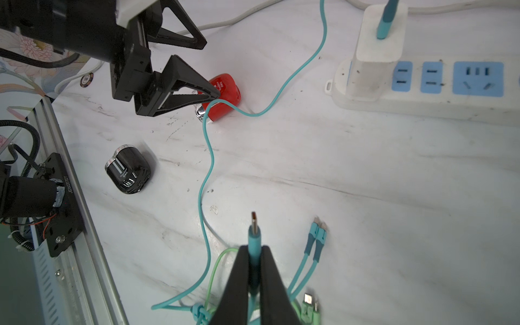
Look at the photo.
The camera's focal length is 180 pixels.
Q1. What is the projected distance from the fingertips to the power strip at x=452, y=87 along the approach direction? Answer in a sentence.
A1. Only counting the approach direction, the power strip at x=452, y=87 is forward of the fingertip plane by 11.8 cm.

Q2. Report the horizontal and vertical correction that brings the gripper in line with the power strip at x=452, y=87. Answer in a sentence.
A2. To face the power strip at x=452, y=87 head-on, the hand should translate 18.5 cm right and 6.5 cm up.

